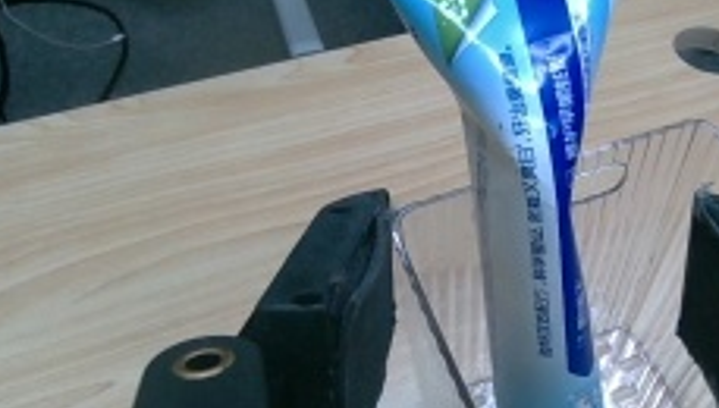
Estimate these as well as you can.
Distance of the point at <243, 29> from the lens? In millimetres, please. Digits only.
1527

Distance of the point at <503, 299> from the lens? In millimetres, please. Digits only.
170

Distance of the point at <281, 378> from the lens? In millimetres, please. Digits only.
75

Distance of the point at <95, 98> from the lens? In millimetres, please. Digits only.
1416

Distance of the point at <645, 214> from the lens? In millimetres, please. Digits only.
226

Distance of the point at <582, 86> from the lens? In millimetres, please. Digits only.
145

